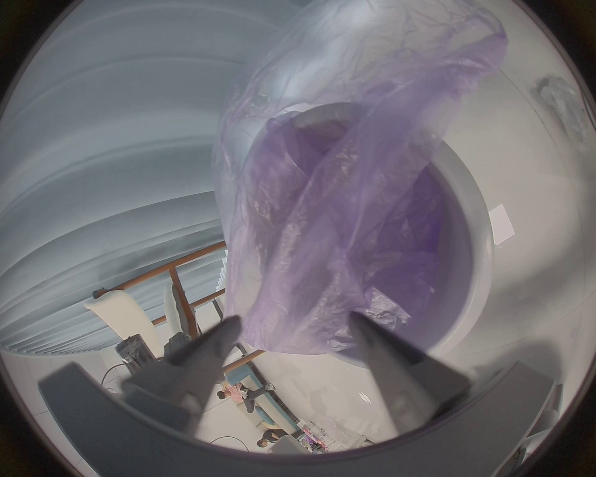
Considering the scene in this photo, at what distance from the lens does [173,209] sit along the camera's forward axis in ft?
1.510

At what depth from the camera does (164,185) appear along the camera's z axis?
1.096 ft

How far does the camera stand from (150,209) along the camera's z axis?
1.303 ft

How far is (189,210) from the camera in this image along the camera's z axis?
0.506m

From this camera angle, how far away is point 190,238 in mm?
650

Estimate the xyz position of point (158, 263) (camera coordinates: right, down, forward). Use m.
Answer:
(-0.640, 0.111, 0.589)

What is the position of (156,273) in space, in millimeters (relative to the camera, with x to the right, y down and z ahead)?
(-557, 134, 499)

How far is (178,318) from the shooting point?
1.220ft

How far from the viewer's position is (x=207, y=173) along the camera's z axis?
0.407m

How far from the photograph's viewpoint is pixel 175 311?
0.385 metres

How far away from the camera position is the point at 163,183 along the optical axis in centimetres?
33.0

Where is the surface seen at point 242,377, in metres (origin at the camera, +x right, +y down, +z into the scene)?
(-1.091, 2.741, 2.473)
